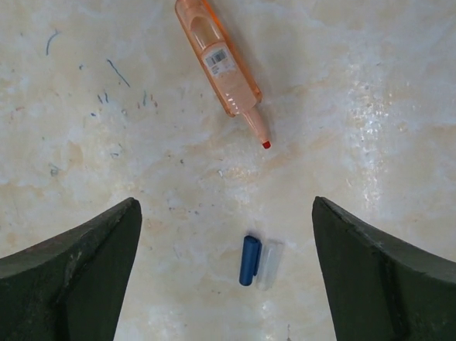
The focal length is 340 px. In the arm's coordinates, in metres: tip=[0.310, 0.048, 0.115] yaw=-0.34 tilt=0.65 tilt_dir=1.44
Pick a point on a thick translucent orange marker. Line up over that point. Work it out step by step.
Thick translucent orange marker: pixel (236, 89)
Spot straight below the gripper: (250, 154)
Offset right in the image ≈ -0.008 m
Offset up in the image ≈ 0.047 m
Image right, in the arm's axes = (cos(yaw), sin(yaw)) = (cos(-0.34), sin(-0.34)) = (0.943, -0.333)
Image up, in the arm's axes = (-sin(yaw), cos(yaw)) = (0.333, 0.943)
Move = offset right × image right + offset up × image up = -0.008 × (0.943, -0.333) + 0.047 × (0.333, 0.943) = (0.008, 0.047) m
Target = tip + move = (0.310, 0.048) + (0.008, 0.047) = (0.318, 0.095) m
Distance to move = √(0.008² + 0.047²) = 0.048 m
Lined up before moving (within 0.02 m)? 0.048 ≥ 0.02, so no
